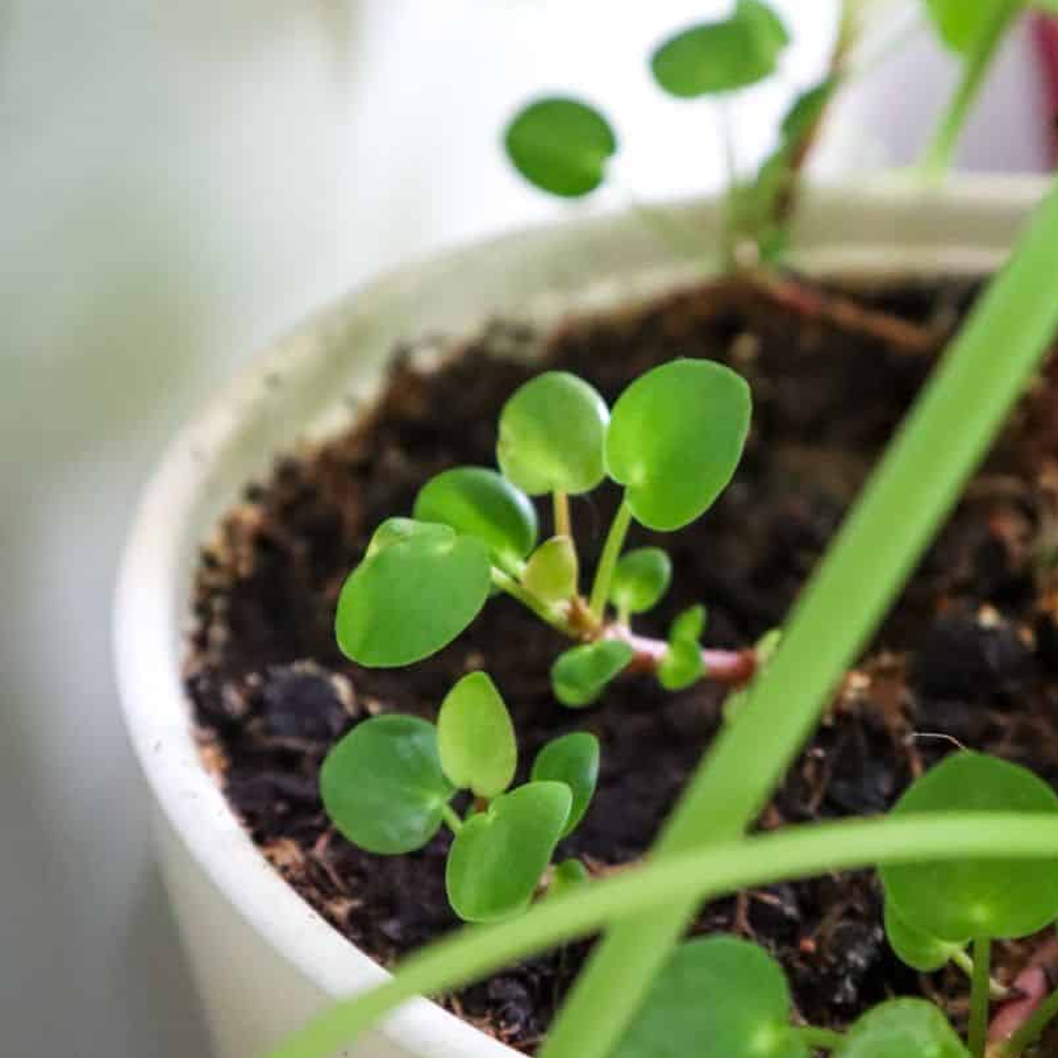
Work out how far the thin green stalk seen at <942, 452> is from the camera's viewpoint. 16.6 cm
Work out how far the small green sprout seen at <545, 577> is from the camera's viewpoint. 24.5 cm
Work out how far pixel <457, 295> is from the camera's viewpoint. 35.3 cm
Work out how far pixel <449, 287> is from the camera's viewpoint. 35.1 cm
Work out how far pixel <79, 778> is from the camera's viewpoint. 32.3 cm
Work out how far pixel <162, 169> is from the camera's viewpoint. 32.1 cm
